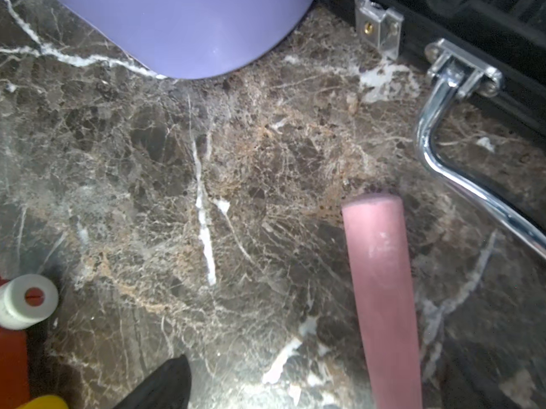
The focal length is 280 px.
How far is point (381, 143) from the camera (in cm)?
15.2
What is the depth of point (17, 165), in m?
0.209
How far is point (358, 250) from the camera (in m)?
0.114
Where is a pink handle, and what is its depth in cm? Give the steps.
Position in the image: (373, 214)
Opposite edges: (360, 328), (416, 321)
Apparent size = sqrt((416 - 360)**2 + (328 - 321)**2) = 56 px
Real size ~ 2.2 cm
Depth = focal length * real size / apparent size = 280 * 2.2 / 56 = 11.0 cm
